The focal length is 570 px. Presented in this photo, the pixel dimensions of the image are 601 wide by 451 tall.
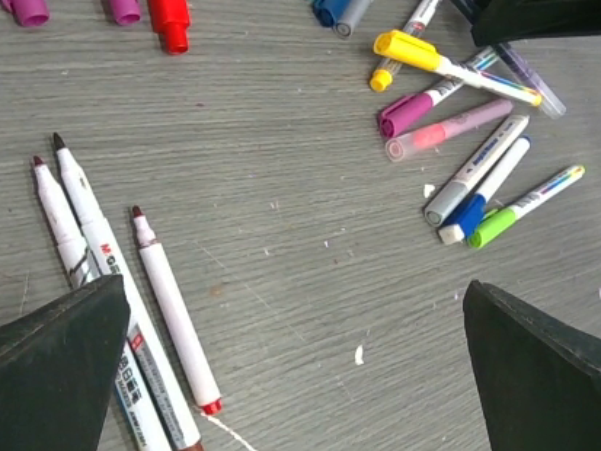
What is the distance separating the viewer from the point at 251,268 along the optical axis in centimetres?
25.4

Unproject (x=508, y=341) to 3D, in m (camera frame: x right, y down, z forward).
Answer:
(0.043, 0.024, 0.118)

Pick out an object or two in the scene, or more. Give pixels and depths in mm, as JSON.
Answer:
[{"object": "red cap", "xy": [169, 9], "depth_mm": 239}, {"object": "grey table", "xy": [317, 137], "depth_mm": 287}]

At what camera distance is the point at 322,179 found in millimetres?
285

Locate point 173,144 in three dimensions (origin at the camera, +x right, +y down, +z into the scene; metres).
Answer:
(-0.054, -0.034, 0.243)

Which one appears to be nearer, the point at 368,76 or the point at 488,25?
the point at 368,76

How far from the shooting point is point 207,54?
259 millimetres

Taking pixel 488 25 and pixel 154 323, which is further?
pixel 488 25

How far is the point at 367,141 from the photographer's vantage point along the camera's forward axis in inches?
12.08

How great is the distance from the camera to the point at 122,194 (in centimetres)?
22.7

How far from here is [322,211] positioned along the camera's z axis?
28.2cm

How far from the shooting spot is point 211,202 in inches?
9.76

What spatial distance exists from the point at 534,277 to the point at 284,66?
0.216 meters

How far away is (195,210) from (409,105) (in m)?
0.141

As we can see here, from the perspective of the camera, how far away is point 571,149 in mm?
424

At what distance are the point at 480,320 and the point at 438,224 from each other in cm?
18.8

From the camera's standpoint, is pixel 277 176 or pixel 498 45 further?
pixel 498 45

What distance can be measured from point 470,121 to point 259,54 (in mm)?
141
